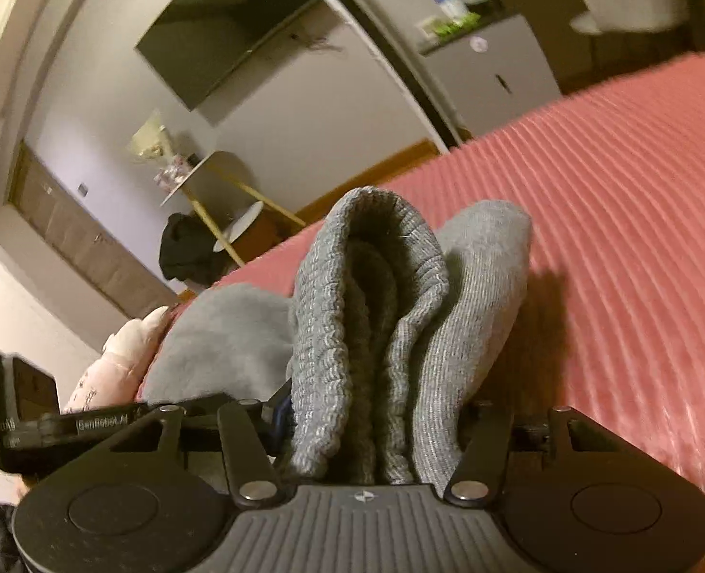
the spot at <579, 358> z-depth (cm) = 17.3
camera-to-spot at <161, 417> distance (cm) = 7.8
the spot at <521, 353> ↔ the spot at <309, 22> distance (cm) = 173.6
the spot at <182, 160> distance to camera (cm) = 163.3
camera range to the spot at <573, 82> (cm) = 102.8
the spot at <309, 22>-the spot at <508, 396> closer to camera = spot at <508, 396>
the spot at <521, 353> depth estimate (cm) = 20.2
